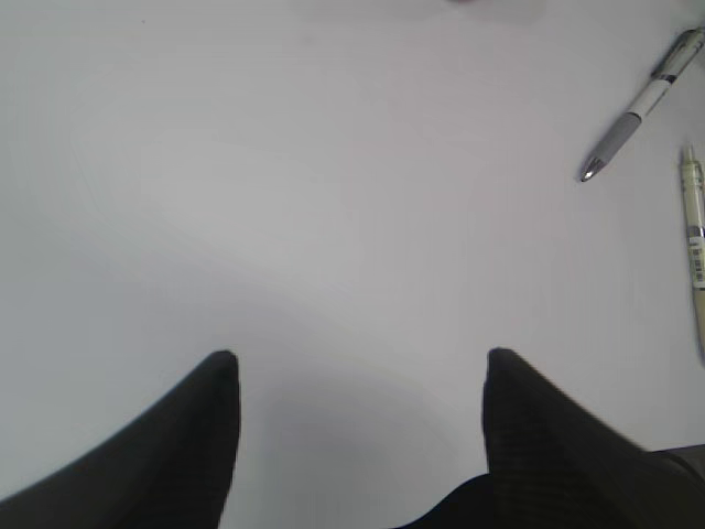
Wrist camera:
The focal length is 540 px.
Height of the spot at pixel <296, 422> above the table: 0 centimeters
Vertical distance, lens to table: 30 centimeters
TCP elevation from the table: 18 centimeters
